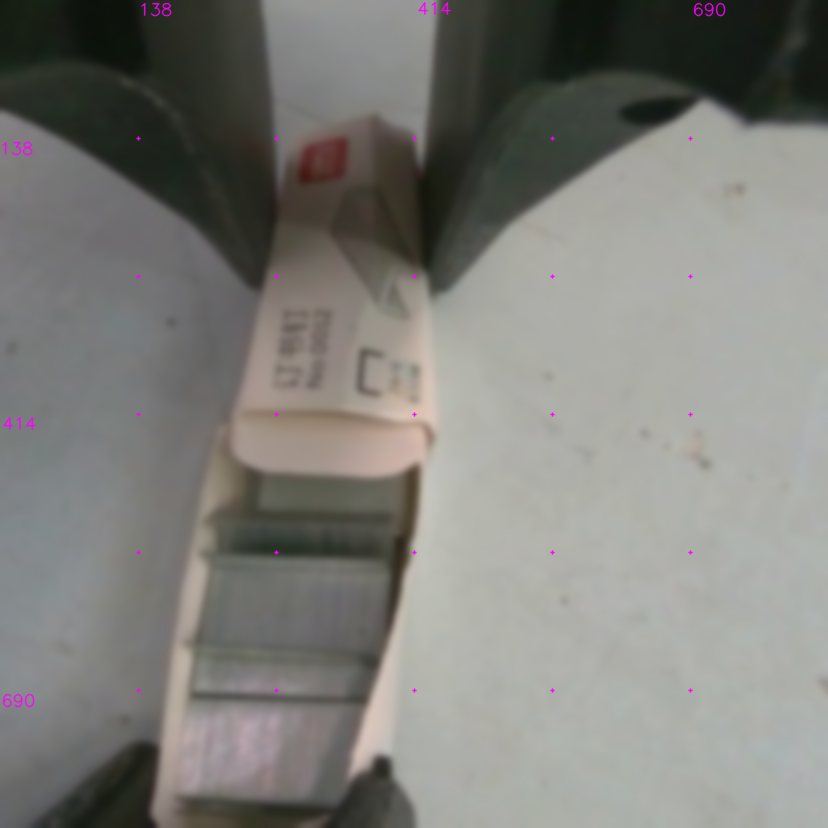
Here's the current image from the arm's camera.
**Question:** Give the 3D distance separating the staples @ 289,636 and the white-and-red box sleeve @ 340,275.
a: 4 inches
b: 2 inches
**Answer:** b

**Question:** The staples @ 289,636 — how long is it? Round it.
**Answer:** 1 inch

